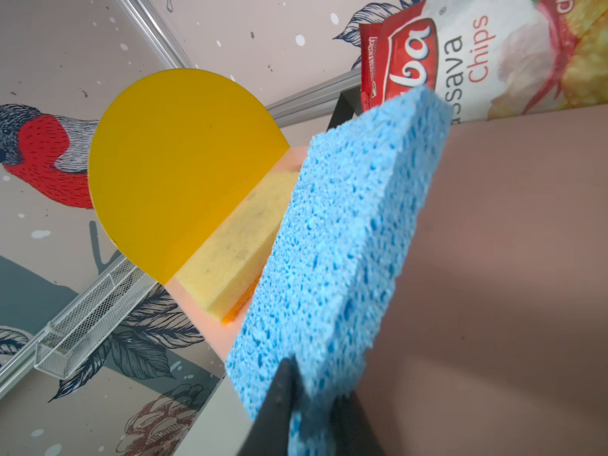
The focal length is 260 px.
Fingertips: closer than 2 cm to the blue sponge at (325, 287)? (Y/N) N
